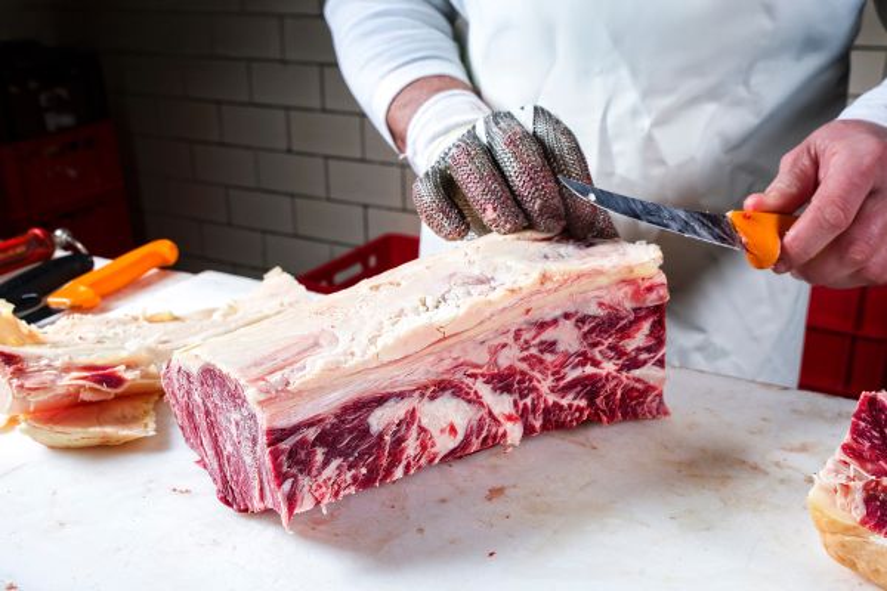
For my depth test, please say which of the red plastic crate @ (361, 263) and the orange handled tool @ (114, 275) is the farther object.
I'd go with the red plastic crate.
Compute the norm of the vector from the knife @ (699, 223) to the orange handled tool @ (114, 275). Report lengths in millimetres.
Around 538mm, point to point.
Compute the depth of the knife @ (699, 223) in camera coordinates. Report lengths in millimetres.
Around 876mm.
